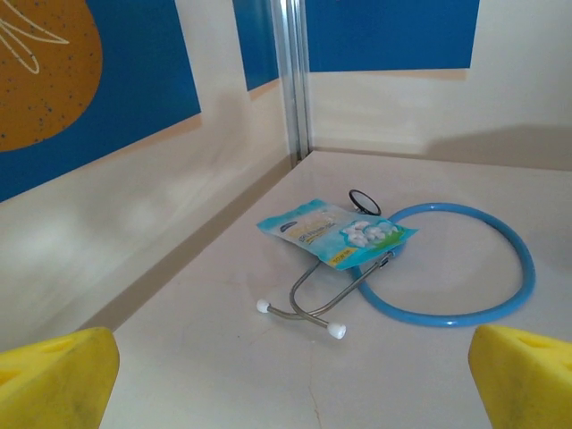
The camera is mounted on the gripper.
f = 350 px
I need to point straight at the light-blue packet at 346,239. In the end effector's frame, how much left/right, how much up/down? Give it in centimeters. right: 5.3 and down: 9.3
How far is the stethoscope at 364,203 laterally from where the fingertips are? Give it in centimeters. right: 9.1
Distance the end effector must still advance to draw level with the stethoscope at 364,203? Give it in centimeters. 32.3
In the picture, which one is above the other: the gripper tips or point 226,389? the gripper tips
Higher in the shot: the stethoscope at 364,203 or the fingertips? the stethoscope at 364,203
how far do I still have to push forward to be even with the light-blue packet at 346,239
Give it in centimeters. 22.0
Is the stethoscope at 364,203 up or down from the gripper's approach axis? down
